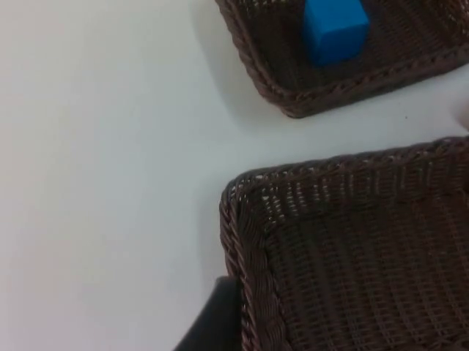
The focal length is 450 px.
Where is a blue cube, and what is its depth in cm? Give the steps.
Pixel: (335, 25)
Opposite edges: (303, 32), (367, 32)
Span in pixels = 367 - 303 = 64 px
True span ~ 6.7 cm
Distance from the camera = focal length * true span / span in pixels = 450 * 6.7 / 64 = 47.1 cm
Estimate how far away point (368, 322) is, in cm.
37.3
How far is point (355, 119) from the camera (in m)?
0.473
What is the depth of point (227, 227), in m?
0.356
